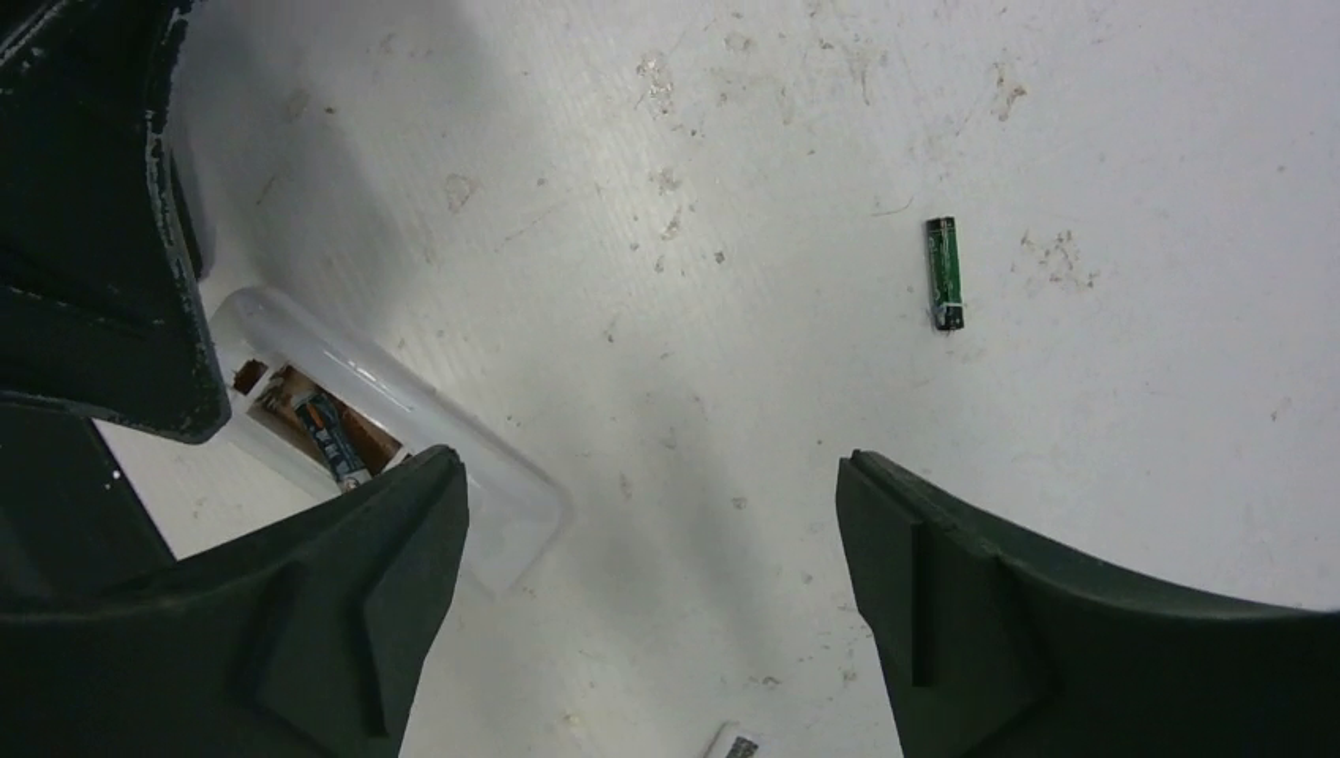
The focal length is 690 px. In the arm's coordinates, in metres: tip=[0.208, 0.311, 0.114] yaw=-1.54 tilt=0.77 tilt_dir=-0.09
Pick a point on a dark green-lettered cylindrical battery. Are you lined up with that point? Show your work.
Dark green-lettered cylindrical battery: pixel (942, 240)
Spot straight below the gripper: (622, 395)
Gap right in the picture ≈ 0.120 m
Gap up in the picture ≈ 0.057 m
Picture right, in the arm's axes = (cos(yaw), sin(yaw)) = (cos(-1.54), sin(-1.54)) = (0.031, -1.000)
Picture up, in the arm's axes = (-sin(yaw), cos(yaw)) = (1.000, 0.031)
Move = gap right · picture right + gap up · picture up = 0.120 · (0.031, -1.000) + 0.057 · (1.000, 0.031) = (0.061, -0.118) m
Target = tip + move = (0.208, 0.311) + (0.061, -0.118) = (0.269, 0.193) m
Length of the move = √(0.061² + (-0.118)²) = 0.133 m
Lined up (within 0.02 m)? 0.133 ≥ 0.02, so no
